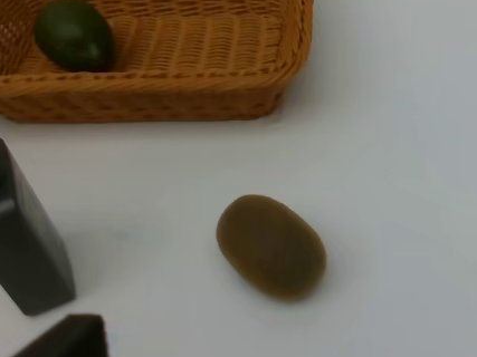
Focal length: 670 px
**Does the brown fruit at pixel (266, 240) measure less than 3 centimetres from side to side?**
no

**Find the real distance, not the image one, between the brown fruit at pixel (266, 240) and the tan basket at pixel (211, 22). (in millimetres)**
about 313 millimetres

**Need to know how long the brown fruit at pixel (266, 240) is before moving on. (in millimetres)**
about 81 millimetres

